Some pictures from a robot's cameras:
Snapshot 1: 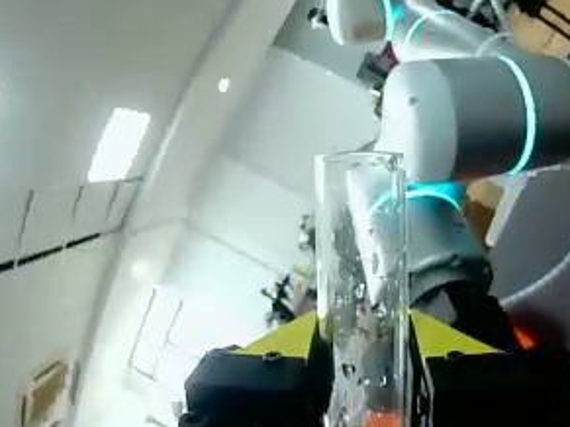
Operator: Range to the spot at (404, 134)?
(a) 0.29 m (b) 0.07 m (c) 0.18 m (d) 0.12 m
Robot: (a)
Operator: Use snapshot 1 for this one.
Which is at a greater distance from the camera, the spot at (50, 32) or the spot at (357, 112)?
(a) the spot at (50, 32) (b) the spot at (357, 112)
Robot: (b)
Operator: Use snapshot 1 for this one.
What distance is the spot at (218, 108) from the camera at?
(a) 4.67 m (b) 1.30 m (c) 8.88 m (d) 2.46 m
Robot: (a)
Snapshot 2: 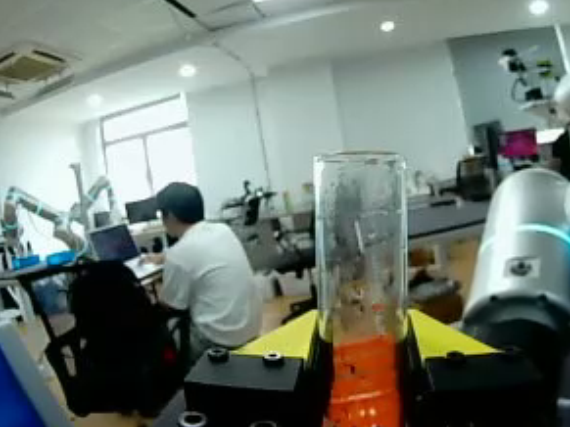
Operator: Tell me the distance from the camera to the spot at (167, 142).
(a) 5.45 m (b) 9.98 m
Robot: (a)
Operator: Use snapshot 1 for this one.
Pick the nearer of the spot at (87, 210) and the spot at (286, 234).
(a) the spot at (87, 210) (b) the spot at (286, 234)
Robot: (a)
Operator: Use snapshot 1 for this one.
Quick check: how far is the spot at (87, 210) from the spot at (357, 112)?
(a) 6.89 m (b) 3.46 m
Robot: (b)
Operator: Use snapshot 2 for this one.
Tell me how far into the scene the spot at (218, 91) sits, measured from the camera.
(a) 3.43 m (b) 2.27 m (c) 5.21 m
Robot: (c)
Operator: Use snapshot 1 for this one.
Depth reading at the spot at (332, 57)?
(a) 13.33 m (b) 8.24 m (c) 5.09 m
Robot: (c)
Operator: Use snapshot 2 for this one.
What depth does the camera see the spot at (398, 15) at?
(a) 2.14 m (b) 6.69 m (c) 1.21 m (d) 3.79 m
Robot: (d)
